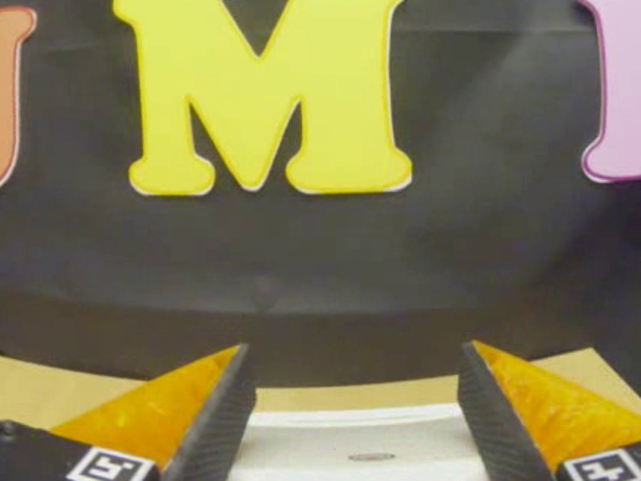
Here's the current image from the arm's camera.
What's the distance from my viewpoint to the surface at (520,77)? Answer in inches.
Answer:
It's roughly 18.3 in from the lens.
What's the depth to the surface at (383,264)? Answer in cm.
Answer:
Roughly 57.5 cm.
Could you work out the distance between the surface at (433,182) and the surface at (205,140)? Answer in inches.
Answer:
It's about 10.6 in.
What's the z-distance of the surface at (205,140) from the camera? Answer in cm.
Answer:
It's about 52.2 cm away.
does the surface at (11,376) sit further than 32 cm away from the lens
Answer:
Yep.
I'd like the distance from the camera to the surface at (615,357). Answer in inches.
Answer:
Estimated at 25.7 in.
